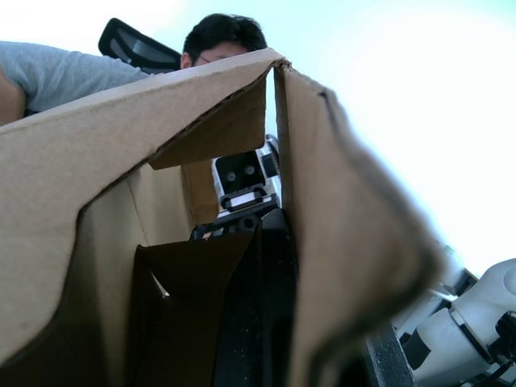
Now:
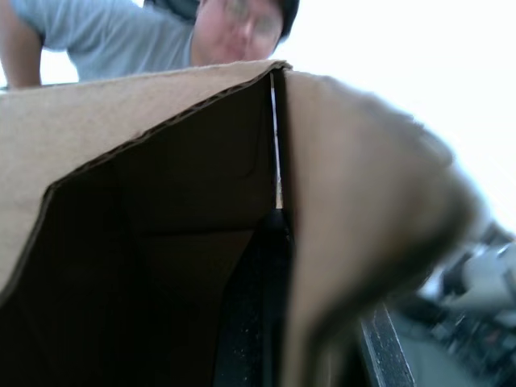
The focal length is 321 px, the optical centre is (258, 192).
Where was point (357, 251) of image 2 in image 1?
on the gripper
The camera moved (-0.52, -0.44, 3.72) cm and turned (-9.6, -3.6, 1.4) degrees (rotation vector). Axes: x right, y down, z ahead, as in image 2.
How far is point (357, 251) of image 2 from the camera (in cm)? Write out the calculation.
In image 1: it moves with the camera, so can't triangulate
Estimated depth: about 5.2 cm
